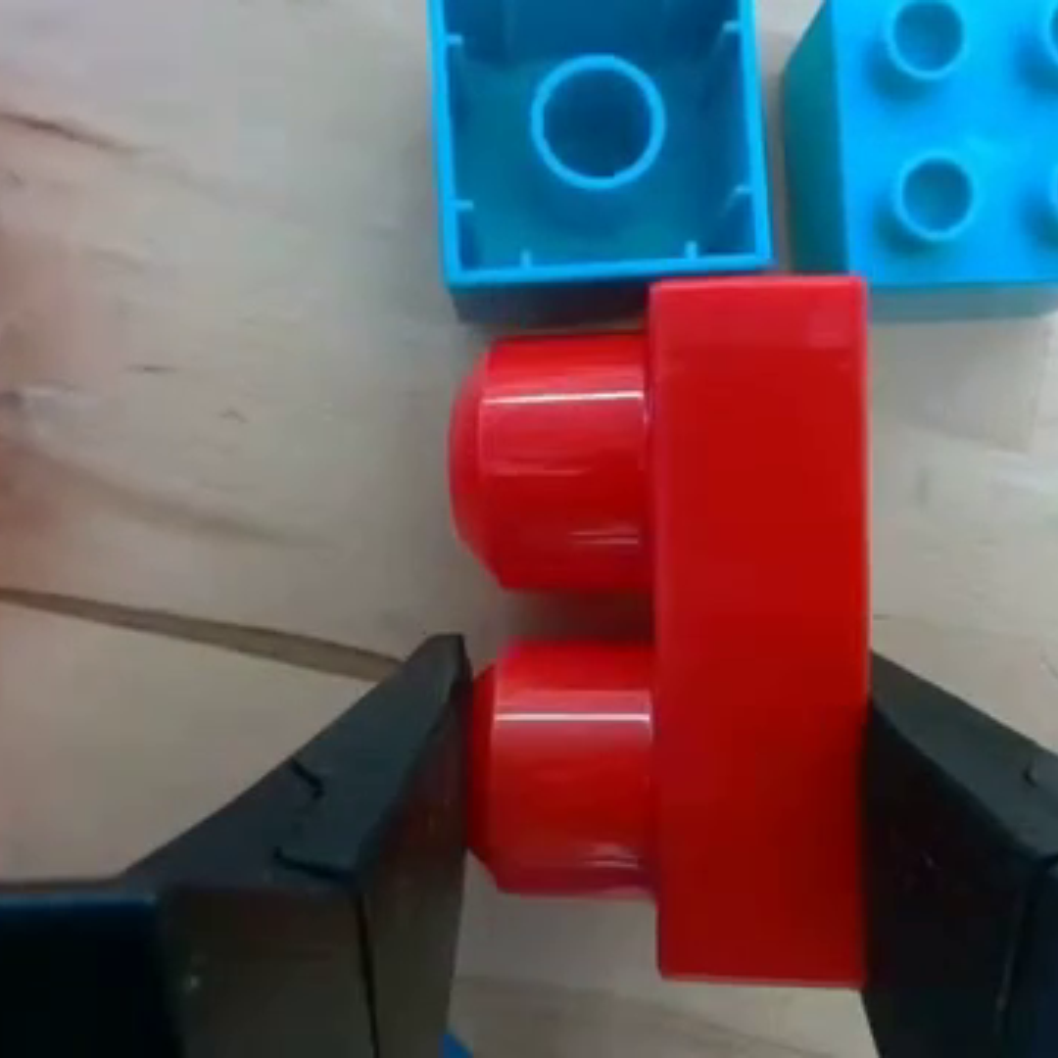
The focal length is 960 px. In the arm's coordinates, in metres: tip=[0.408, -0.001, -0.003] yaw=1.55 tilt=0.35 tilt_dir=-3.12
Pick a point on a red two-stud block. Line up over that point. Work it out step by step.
Red two-stud block: pixel (715, 589)
Where the gripper would land: (656, 692)
Gap right in the picture ~ 0.004 m
Gap up in the picture ~ 0.013 m
Picture right, in the arm's axes = (cos(yaw), sin(yaw)) = (cos(1.55), sin(1.55)) = (0.021, 1.000)
Picture up, in the arm's axes = (-sin(yaw), cos(yaw)) = (-1.000, 0.021)
Move = gap right * picture right + gap up * picture up = 0.004 * (0.021, 1.000) + 0.013 * (-1.000, 0.021) = (-0.013, 0.004) m
Goal = tip + move = (0.408, -0.001) + (-0.013, 0.004) = (0.395, 0.003) m
Distance to move = sqrt((-0.013)**2 + 0.004**2) = 0.014 m
Already lined up (within 0.02 m)? 0.014 < 0.02, so yes
